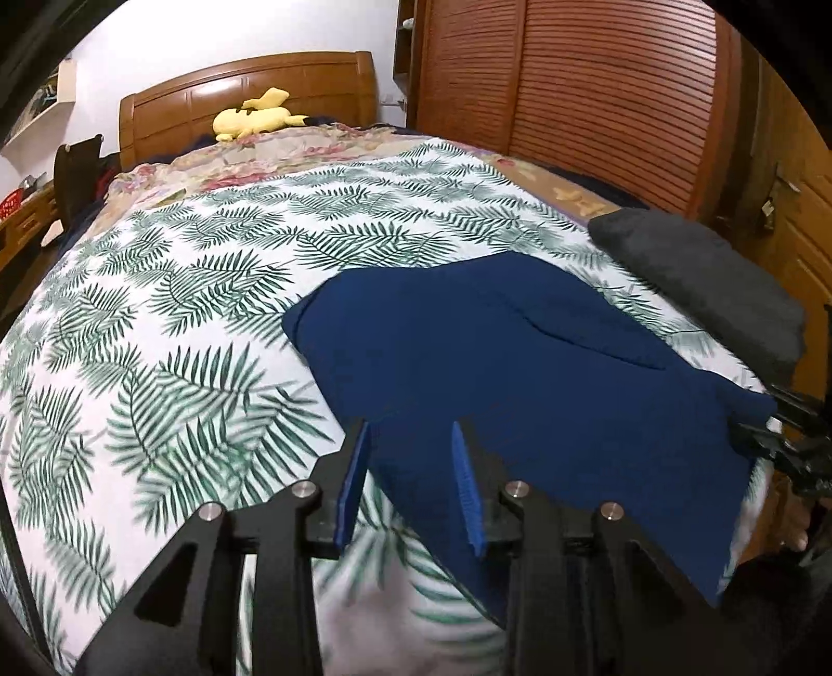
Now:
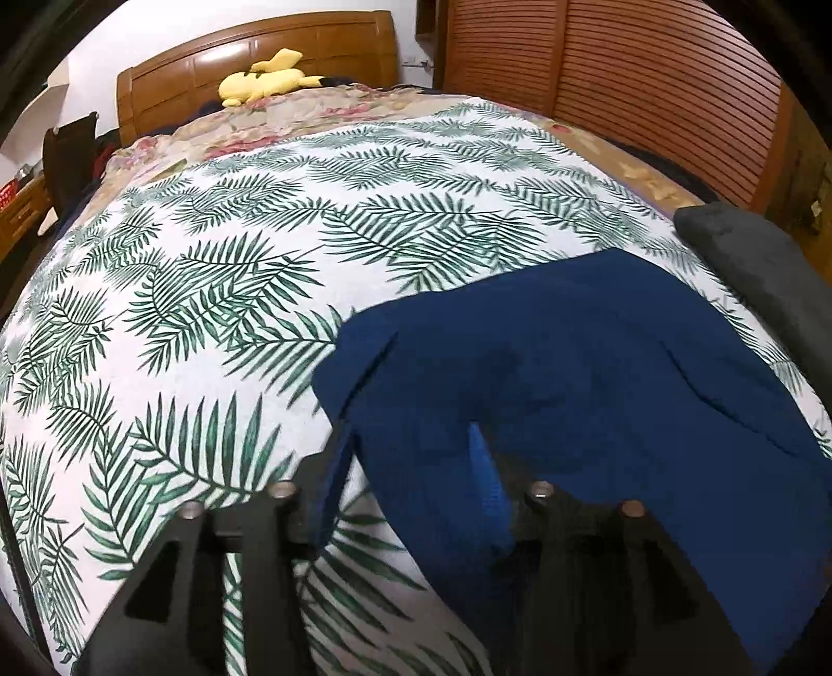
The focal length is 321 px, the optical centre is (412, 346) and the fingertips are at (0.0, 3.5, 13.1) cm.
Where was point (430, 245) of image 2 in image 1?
[370, 257]
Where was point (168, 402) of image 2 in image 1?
[185, 350]
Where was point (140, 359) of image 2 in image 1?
[162, 328]
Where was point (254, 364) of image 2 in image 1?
[246, 326]
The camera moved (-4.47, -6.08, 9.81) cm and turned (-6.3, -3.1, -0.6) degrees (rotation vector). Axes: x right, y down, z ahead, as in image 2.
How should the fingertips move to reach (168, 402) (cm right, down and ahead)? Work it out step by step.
Same point in image 1: (185, 350)
Lens distortion: too large to triangulate
Depth ~ 15.5 cm
Right of the camera ~ -15.3 cm
Down from the camera ~ 3.5 cm
Offset = (right, down, depth) - fingertips = (-15.3, 3.5, 15.5) - (0.0, 3.5, 13.1) = (-15.3, 0.0, 2.4) cm
Between the fingers? no
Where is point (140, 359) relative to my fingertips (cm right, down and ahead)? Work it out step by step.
Same point in image 1: (162, 328)
Lens distortion: too large to triangulate
Depth ~ 17.5 cm
Right of the camera ~ -20.4 cm
Down from the camera ~ 0.9 cm
Offset = (right, down, depth) - fingertips = (-20.4, 0.9, 17.5) - (0.0, 3.5, 13.1) = (-20.4, -2.6, 4.4) cm
Between the fingers? no
